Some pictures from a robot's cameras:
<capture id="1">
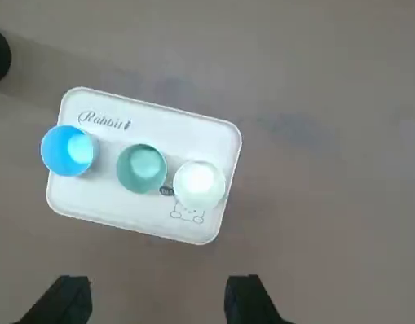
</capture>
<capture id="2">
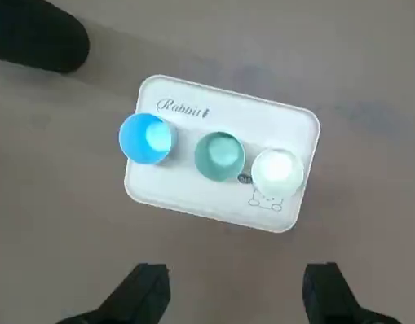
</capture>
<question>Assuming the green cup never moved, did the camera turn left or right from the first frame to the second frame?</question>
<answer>left</answer>
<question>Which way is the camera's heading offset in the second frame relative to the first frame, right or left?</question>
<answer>left</answer>
